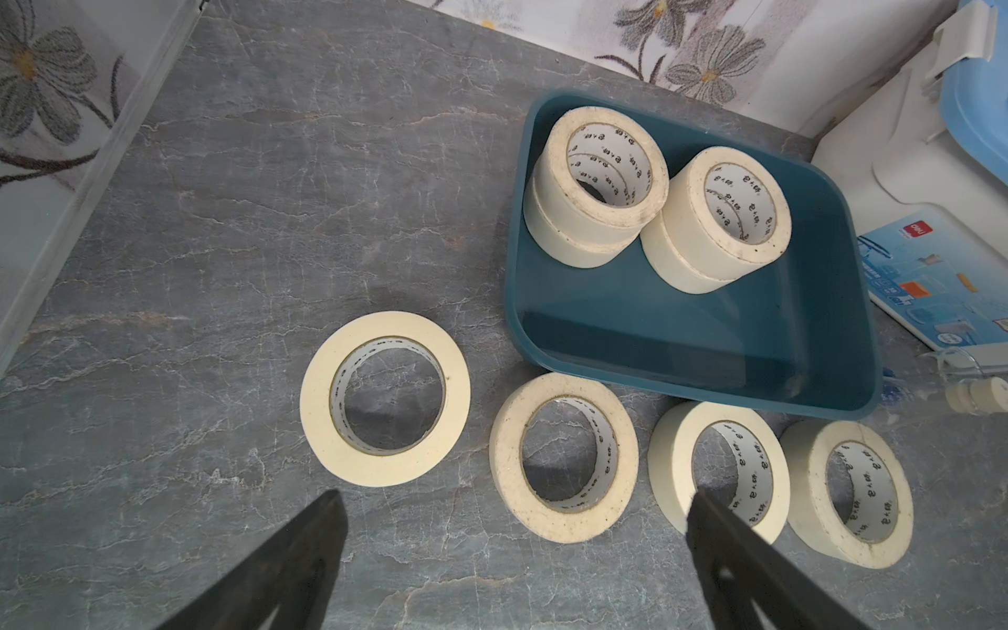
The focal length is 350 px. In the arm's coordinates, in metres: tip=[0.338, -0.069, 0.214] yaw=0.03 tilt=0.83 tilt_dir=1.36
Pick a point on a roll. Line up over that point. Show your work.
Roll: at (362, 464)
Where the gripper would land: (450, 462)
Offset right in the image ≈ -0.062 m
Offset up in the image ≈ 0.002 m
Image right, in the arm's axes = (cos(yaw), sin(yaw)) = (cos(0.03), sin(0.03)) = (1.000, 0.030)
Image up, in the arm's axes = (-sin(yaw), cos(yaw)) = (-0.030, 1.000)
Move = offset right × image right + offset up × image up = -0.062 × (1.000, 0.030) + 0.002 × (-0.030, 1.000) = (-0.062, 0.000) m
Target = tip + move = (0.338, -0.069) + (-0.062, 0.000) = (0.276, -0.069) m
Distance to move = √((-0.062)² + 0.000²) = 0.062 m
Already lined up (within 0.02 m)? 0.062 ≥ 0.02, so no
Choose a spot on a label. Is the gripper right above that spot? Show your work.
Label: at (740, 204)
Where the gripper would land: (450, 462)
Offset right in the image ≈ 0.279 m
Offset up in the image ≈ 0.229 m
Image right, in the arm's axes = (cos(yaw), sin(yaw)) = (cos(0.03), sin(0.03)) = (1.000, 0.030)
Image up, in the arm's axes = (-sin(yaw), cos(yaw)) = (-0.030, 1.000)
Move = offset right × image right + offset up × image up = 0.279 × (1.000, 0.030) + 0.229 × (-0.030, 1.000) = (0.272, 0.237) m
Target = tip + move = (0.338, -0.069) + (0.272, 0.237) = (0.610, 0.168) m
Distance to move = √(0.272² + 0.237²) = 0.361 m
Lined up (within 0.02 m)? 0.361 ≥ 0.02, so no
